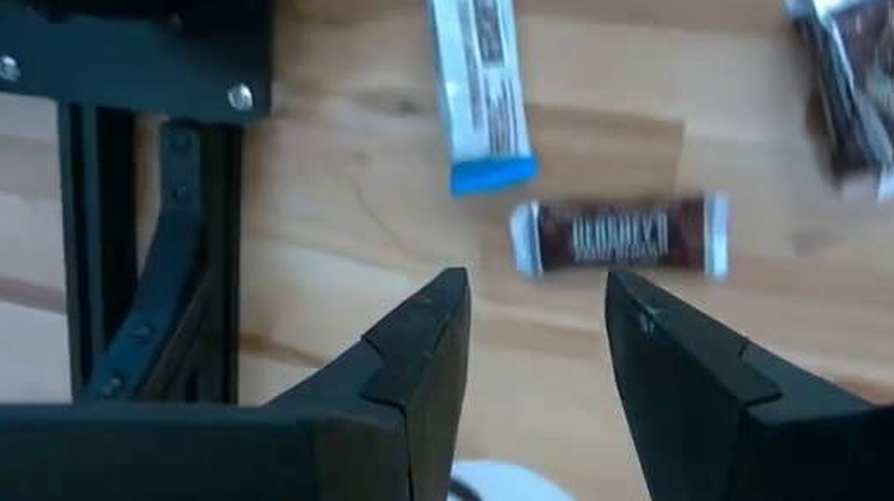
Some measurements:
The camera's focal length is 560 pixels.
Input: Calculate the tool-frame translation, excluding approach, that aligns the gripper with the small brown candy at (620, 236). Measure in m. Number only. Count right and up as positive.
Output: (0.038, -0.030)
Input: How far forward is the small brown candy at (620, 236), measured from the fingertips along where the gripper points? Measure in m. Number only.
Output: 0.099
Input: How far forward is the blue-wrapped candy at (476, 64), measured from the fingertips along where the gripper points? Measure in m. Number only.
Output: 0.109
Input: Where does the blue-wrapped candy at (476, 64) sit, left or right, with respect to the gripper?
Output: left
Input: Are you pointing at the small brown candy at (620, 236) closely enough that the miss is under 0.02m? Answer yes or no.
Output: No.
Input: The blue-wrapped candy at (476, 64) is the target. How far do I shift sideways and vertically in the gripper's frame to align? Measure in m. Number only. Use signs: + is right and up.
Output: (-0.017, 0.033)
